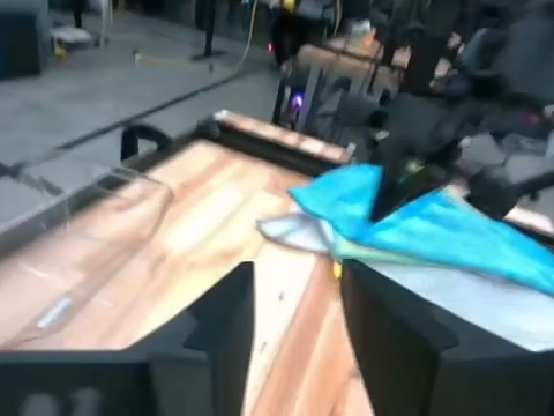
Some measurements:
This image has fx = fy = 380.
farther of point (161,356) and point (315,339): point (315,339)
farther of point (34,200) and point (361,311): point (34,200)
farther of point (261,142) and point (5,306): point (261,142)
